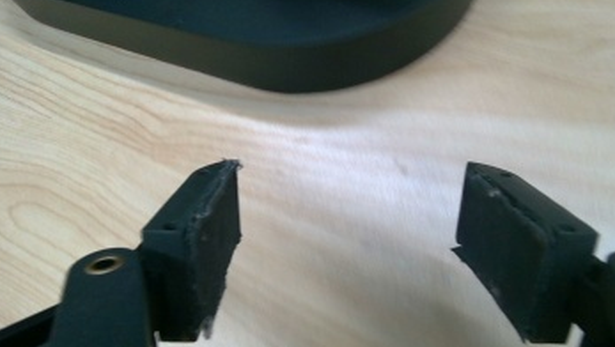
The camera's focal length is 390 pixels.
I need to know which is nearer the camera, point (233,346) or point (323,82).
Point (233,346).
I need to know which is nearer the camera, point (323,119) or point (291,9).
Point (323,119).
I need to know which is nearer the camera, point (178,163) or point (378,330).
Point (378,330).
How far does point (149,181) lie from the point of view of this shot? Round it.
About 16 cm.
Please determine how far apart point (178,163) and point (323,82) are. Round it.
About 7 cm.
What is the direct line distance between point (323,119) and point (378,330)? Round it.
About 8 cm.
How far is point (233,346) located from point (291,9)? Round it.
About 15 cm.
